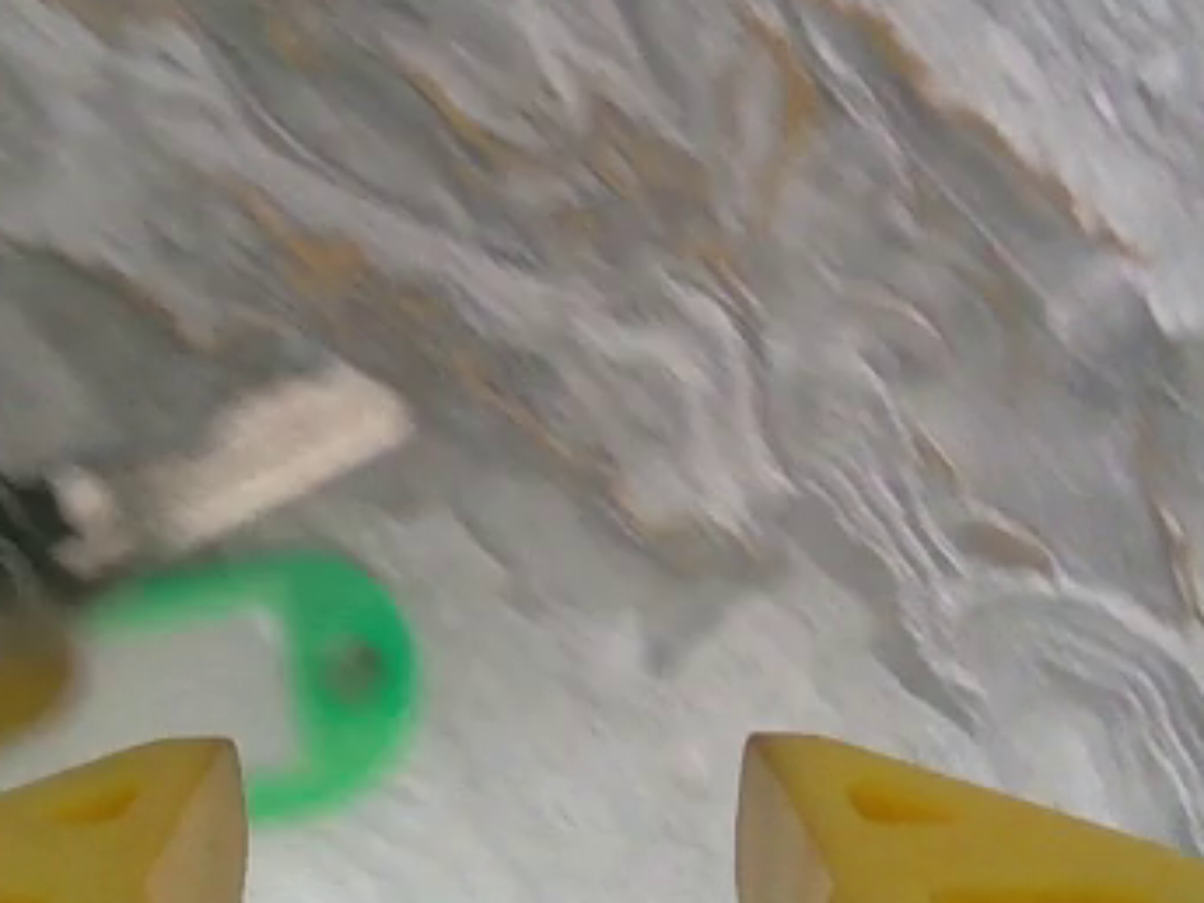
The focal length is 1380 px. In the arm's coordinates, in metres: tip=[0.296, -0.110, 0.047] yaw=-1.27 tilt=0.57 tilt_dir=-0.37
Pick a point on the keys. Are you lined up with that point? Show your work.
Keys: at (85, 631)
Going straight down, the gripper lands at: (363, 694)
Offset right in the image ≈ -0.023 m
Offset up in the image ≈ 0.008 m
Image right, in the arm's axes = (cos(yaw), sin(yaw)) = (cos(-1.27), sin(-1.27)) = (0.296, -0.955)
Image up, in the arm's axes = (-sin(yaw), cos(yaw)) = (0.955, 0.296)
Move = offset right × image right + offset up × image up = -0.023 × (0.296, -0.955) + 0.008 × (0.955, 0.296) = (0.001, 0.024) m
Target = tip + move = (0.296, -0.110) + (0.001, 0.024) = (0.297, -0.086) m
Length of the move = √(0.001² + 0.024²) = 0.024 m
Lined up (within 0.02 m)? 0.024 ≥ 0.02, so no
